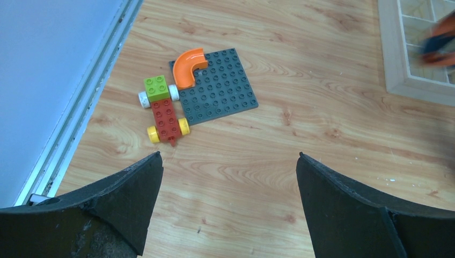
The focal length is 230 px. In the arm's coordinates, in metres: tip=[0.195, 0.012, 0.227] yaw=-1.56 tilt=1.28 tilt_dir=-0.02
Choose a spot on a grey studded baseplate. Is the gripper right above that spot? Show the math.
Grey studded baseplate: at (220, 97)
Spot straight below the gripper: (213, 197)
Gap right in the picture ≈ 0.005 m
Gap up in the picture ≈ 0.168 m
Picture right, in the arm's axes = (cos(yaw), sin(yaw)) = (cos(-1.56), sin(-1.56)) = (0.011, -1.000)
Picture up, in the arm's axes = (-sin(yaw), cos(yaw)) = (1.000, 0.011)
Move = gap right × picture right + gap up × picture up = 0.005 × (0.011, -1.000) + 0.168 × (1.000, 0.011) = (0.168, -0.003) m
New position = tip + move = (0.195, 0.012) + (0.168, -0.003) = (0.363, 0.009) m
Length of the move = √(0.168² + (-0.003)²) = 0.168 m
Lined up (within 0.02 m)? 0.168 ≥ 0.02, so no
